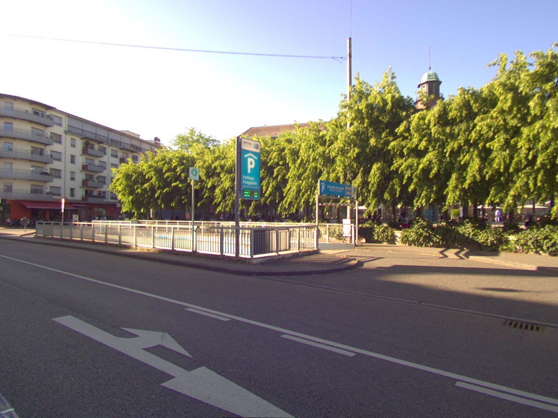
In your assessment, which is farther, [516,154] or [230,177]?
[230,177]

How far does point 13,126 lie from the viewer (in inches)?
1868

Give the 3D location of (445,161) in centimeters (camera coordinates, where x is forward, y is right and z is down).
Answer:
(1482, 681, -191)

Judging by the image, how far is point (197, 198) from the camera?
3035cm

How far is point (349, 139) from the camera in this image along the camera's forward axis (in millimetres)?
17026

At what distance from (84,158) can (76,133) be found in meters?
4.37

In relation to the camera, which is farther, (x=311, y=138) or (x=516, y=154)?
(x=311, y=138)

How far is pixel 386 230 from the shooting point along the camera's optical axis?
704 inches

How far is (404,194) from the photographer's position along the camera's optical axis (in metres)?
16.8

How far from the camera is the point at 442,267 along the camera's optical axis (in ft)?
34.9

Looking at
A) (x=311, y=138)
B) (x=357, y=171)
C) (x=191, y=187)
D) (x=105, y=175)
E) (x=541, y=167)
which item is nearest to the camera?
(x=541, y=167)

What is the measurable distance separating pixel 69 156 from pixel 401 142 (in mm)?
57892

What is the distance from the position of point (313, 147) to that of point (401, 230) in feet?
24.7

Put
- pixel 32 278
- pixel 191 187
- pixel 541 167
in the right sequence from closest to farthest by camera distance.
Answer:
pixel 32 278
pixel 541 167
pixel 191 187

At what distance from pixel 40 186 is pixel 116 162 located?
61.0 feet

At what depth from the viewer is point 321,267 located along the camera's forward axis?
10.1 metres

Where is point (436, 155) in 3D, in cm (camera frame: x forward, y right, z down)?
(1477, 643, -214)

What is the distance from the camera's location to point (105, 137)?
65.0m

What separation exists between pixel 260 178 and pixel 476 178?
836 cm

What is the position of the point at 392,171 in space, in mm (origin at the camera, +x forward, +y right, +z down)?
(17142, 5414, -1735)

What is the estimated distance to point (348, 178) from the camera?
734 inches

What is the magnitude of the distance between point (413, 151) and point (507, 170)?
147 inches

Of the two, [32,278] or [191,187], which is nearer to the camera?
[32,278]
